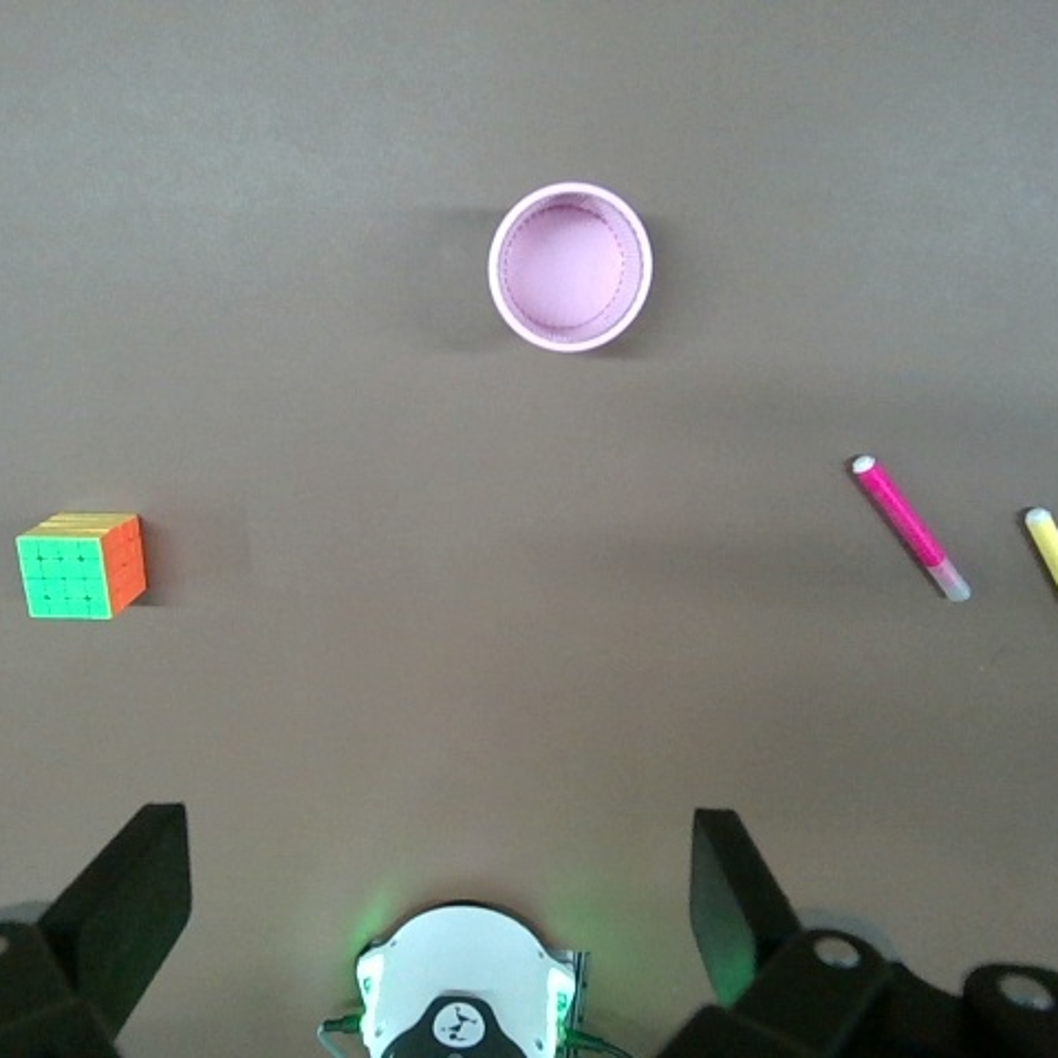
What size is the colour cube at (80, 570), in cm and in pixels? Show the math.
Real span ≈ 7.5 cm
Edge pixels: (80, 514), (80, 618)
Span in the image = 618 - 514 = 104 px
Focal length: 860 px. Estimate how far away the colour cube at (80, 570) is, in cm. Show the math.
Distance from the camera = focal length × real span / span in the image = 860 × 7.5 / 104 = 62.0 cm
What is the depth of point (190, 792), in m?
0.700
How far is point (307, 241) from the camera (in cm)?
56.6
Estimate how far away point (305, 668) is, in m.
0.662
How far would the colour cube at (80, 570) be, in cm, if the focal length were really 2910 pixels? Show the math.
Distance from the camera = focal length × real span / span in the image = 2910 × 7.5 / 104 = 209.9 cm
